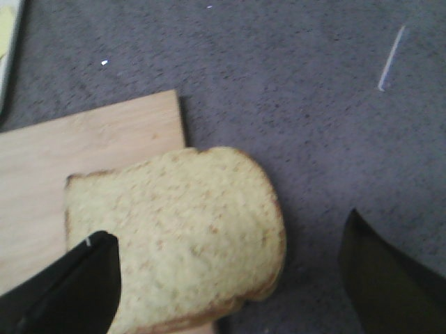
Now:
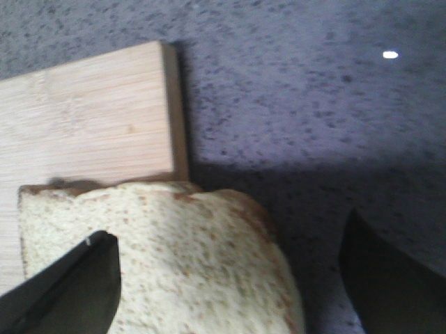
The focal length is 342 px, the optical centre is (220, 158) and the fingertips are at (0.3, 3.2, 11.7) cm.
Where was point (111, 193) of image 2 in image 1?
[152, 160]
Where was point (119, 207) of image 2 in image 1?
[158, 168]
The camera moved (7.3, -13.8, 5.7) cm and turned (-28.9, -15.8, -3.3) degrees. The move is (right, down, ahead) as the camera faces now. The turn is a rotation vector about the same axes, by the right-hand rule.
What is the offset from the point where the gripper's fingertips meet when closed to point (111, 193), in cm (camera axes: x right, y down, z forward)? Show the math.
Match in image 1: (152, 160)
Lens distortion: small
Corrected for the turn = (152, 160) rotated by (28.9, 15.8, 3.3) degrees = (252, -29)
Shift in y = -29 − 193 = -222 px
Pixels from centre = -29 − 158 = -187 px
Depth = (focal length × move down − pixels from centre × move ahead) / shift = (342 × (-13.8) − (-187) × 5.7) / (-222) = (-4719.6 − (-1065.9)) / (-222) = -3653.7 / (-222) = 16.5 cm
Right of the camera = (x − centre x) × depth / focal length = (111 − 220) × 16.5 / 342 = -5.3 cm
Down from the camera = (y − centre y) × depth / focal length = (193 − 158) × 16.5 / 342 = 1.7 cm
From the fingertips = (right, down, depth) − fingertips = (-5.3, 1.7, 16.5) − (0.3, 3.2, 11.7) = (-5.6, -1.5, 4.8) cm
Would the fingertips close on that exact spot? no
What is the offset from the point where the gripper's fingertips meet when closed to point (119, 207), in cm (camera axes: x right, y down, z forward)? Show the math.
Match in image 1: (158, 168)
Lens distortion: small
Corrected for the turn = (158, 168) rotated by (28.9, 15.8, 3.3) degrees = (258, -19)
Shift in y = -19 − 207 = -226 px
Pixels from centre = -19 − 158 = -177 px
Depth = (focal length × move down − pixels from centre × move ahead) / shift = (342 × (-13.8) − (-177) × 5.7) / (-226) = (-4719.6 − (-1008.9)) / (-226) = -3710.7 / (-226) = 16.4 cm
Right of the camera = (x − centre x) × depth / focal length = (119 − 220) × 16.4 / 342 = -4.8 cm
Down from the camera = (y − centre y) × depth / focal length = (207 − 158) × 16.4 / 342 = 2.3 cm
From the fingertips = (right, down, depth) − fingertips = (-4.8, 2.3, 16.4) − (0.3, 3.2, 11.7) = (-5.1, -0.9, 4.7) cm
Would the fingertips close on that exact spot? no
